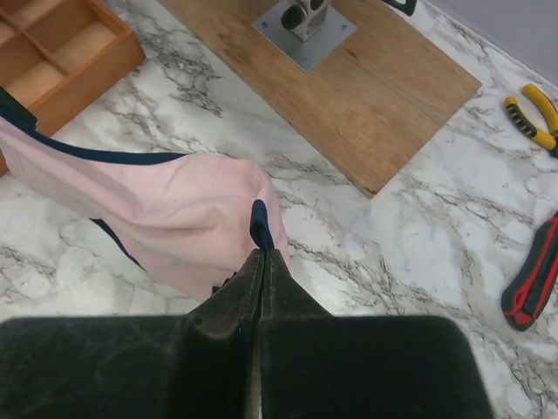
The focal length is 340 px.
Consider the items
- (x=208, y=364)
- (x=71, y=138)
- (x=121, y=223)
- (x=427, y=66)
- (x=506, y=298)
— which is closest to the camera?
(x=208, y=364)

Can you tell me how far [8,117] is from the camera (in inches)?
6.83

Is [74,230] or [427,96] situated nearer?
[74,230]

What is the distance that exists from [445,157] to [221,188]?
1.140ft

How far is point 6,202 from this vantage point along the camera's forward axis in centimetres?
39.0

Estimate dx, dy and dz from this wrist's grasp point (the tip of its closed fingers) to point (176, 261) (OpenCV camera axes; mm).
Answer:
(-51, 8, 37)

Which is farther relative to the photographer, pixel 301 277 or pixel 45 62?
pixel 45 62

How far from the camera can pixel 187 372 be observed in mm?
39

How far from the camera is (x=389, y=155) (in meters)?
0.414

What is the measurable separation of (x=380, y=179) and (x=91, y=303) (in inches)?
13.95

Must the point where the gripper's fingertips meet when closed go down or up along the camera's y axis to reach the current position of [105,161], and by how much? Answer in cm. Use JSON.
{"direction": "up", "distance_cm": 4.7}

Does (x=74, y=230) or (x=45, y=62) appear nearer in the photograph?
(x=74, y=230)

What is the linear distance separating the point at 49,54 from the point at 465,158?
51.3 centimetres

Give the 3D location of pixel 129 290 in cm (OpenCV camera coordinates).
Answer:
(-16.7, 8.7, 37.4)

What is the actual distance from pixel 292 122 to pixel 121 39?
0.221 meters

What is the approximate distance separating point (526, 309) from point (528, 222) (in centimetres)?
11.0

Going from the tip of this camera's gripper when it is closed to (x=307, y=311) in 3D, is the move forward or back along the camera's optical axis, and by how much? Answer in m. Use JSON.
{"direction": "back", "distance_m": 0.068}

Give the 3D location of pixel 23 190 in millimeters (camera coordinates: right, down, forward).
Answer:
(-301, -24, 394)

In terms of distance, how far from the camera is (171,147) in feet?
1.363

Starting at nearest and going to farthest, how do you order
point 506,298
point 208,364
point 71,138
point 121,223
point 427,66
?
1. point 208,364
2. point 121,223
3. point 506,298
4. point 71,138
5. point 427,66

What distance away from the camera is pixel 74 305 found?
367 mm

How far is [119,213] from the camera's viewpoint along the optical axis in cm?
17.7

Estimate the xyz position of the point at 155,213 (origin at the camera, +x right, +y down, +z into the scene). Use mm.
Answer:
(-66, 1, 179)

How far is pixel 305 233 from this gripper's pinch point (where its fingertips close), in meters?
0.252

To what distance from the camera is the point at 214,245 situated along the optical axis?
17.7 centimetres

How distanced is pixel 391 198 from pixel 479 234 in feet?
0.377

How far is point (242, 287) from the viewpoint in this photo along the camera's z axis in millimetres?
99
